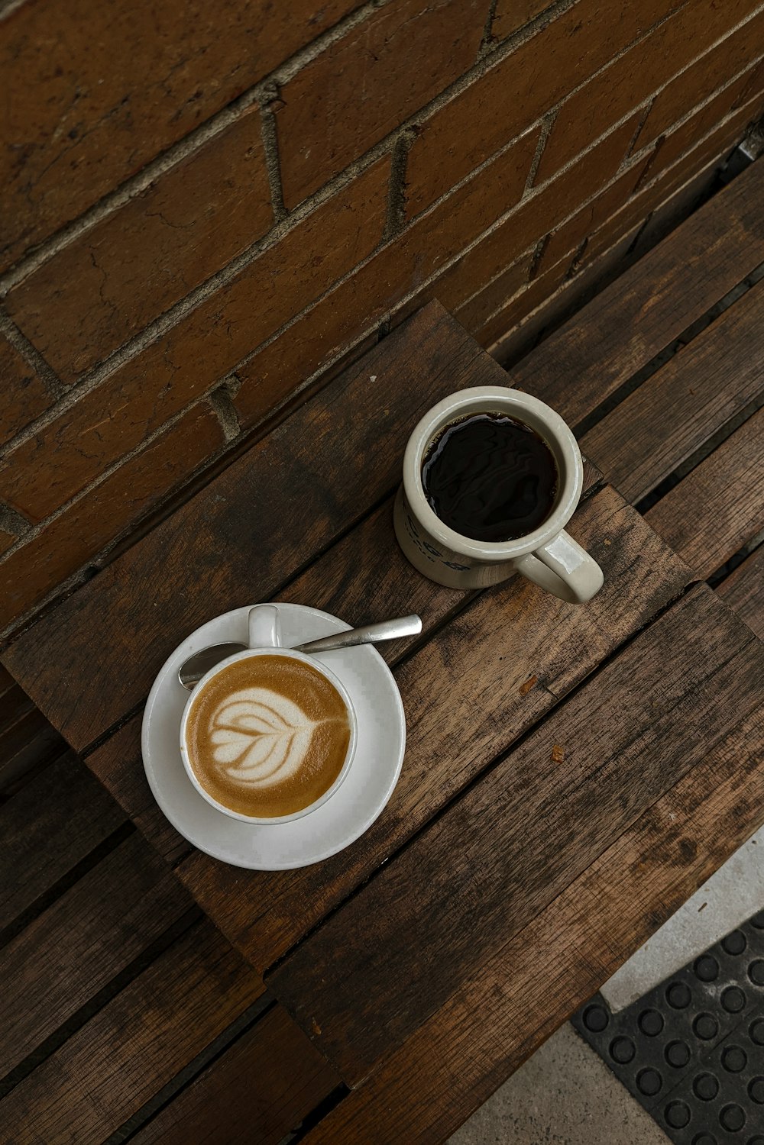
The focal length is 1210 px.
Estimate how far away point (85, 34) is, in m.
0.48
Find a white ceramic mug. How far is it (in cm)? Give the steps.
Position in the image: (505, 556)
Edge pixels: (434, 407), (571, 601)
Size in pixels = sqrt((571 - 434)**2 + (601 - 407)**2) = 237 px
Actual size ~ 12.6 cm
Distance = focal length * actual size / size in pixels = 1210 * 12.6 / 237 = 64.3 cm
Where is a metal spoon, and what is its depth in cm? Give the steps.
Position in the image: (325, 643)
Edge pixels: (180, 669), (420, 623)
Size in pixels = sqrt((420 - 180)**2 + (669 - 623)**2) = 244 px
Actual size ~ 13.3 cm
Distance = focal length * actual size / size in pixels = 1210 * 13.3 / 244 = 66.0 cm
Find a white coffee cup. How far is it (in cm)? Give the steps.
Position in the image: (267, 648)
Edge pixels: (265, 604), (272, 824)
Size in pixels = sqrt((272 - 265)**2 + (824 - 604)**2) = 220 px
Actual size ~ 11.7 cm
Distance = focal length * actual size / size in pixels = 1210 * 11.7 / 220 = 64.3 cm
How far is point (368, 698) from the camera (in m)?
0.67
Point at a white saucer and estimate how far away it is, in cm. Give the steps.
Position in the image: (327, 817)
Edge pixels: (155, 798), (402, 704)
Size in pixels = sqrt((402 - 155)**2 + (798 - 704)**2) = 264 px
Actual size ~ 14.4 cm
Distance = focal length * actual size / size in pixels = 1210 * 14.4 / 264 = 66.0 cm
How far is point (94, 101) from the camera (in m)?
0.50
